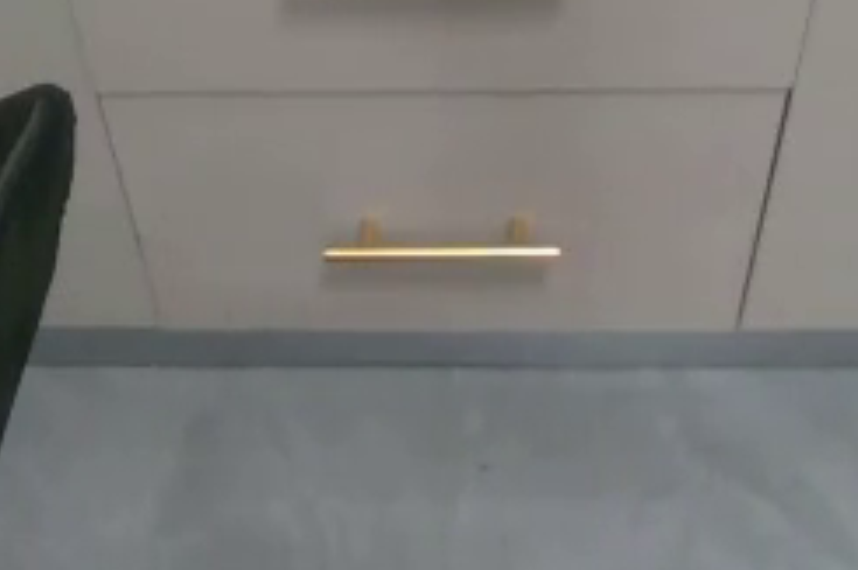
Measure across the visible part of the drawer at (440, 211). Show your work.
True size: about 42.0 cm
Opposite edges: (134, 211), (758, 211)
Apparent size = 758 - 134 = 624 px
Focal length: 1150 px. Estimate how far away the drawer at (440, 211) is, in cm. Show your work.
Depth = focal length * true size / apparent size = 1150 * 42.0 / 624 = 77.4 cm
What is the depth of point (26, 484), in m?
0.800
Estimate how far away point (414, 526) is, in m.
0.794
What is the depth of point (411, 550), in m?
0.783
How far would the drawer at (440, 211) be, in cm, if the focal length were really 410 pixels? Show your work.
Depth = focal length * true size / apparent size = 410 * 42.0 / 624 = 27.6 cm
